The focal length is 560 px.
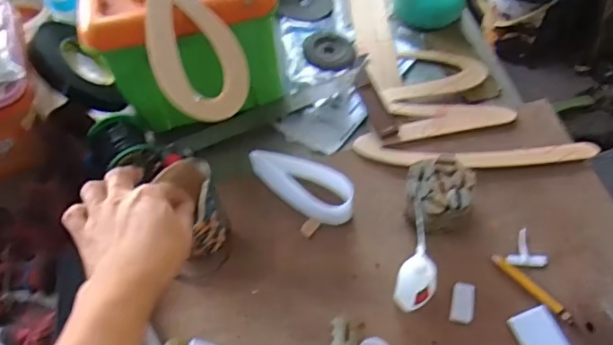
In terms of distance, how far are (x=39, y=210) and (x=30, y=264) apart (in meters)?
0.062

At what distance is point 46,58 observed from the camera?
68.9 centimetres

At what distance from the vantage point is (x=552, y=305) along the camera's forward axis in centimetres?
54.9

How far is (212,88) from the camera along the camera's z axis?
562 millimetres

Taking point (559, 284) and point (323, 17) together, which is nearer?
point (559, 284)

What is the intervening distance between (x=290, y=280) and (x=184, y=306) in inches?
4.42

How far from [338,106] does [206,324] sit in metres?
0.316

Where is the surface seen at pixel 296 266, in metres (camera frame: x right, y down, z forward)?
(-0.011, 0.103, 0.610)

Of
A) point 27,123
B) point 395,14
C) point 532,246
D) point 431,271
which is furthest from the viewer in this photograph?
point 395,14

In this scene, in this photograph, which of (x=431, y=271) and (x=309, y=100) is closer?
(x=431, y=271)

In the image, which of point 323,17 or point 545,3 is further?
point 545,3

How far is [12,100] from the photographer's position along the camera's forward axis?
0.655 metres

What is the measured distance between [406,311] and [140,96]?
0.404 meters

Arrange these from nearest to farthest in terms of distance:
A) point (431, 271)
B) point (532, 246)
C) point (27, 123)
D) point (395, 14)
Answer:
point (431, 271)
point (532, 246)
point (27, 123)
point (395, 14)

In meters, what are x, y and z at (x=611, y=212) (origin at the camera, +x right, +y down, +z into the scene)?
(0.337, 0.045, 0.603)

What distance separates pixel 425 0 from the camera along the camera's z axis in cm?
74.8

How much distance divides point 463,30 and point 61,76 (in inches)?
21.22

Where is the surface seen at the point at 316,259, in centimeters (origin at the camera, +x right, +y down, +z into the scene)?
(1.1, 9.6, 61.5)

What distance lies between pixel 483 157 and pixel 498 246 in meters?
0.109

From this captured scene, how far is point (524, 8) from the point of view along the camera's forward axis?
1.383m

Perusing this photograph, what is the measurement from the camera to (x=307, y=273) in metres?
0.605

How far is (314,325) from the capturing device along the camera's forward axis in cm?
57.2

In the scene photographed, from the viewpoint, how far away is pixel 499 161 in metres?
0.639
